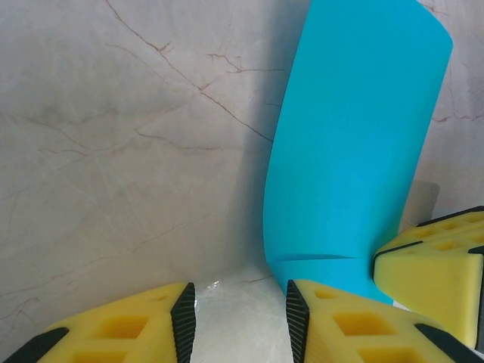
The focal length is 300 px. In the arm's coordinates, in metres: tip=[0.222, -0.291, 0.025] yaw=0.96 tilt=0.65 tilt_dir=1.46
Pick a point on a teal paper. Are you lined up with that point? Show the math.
Teal paper: pixel (372, 57)
Where the gripper would land if it went straight down: (226, 283)
Gap right in the image ≈ 0.063 m
Gap up in the image ≈ 0.079 m
Image right, in the arm's axes = (cos(yaw), sin(yaw)) = (cos(0.96), sin(0.96)) = (0.574, 0.819)
Image up, in the arm's axes = (-sin(yaw), cos(yaw)) = (-0.819, 0.574)
Move = gap right * image right + gap up * image up = 0.063 * (0.574, 0.819) + 0.079 * (-0.819, 0.574) = (-0.029, 0.097) m
Goal = tip + move = (0.222, -0.291) + (-0.029, 0.097) = (0.193, -0.194) m
Distance to move = sqrt((-0.029)^2 + 0.097^2) = 0.101 m
Lined up (within 0.02 m)? 0.101 >= 0.02, so no
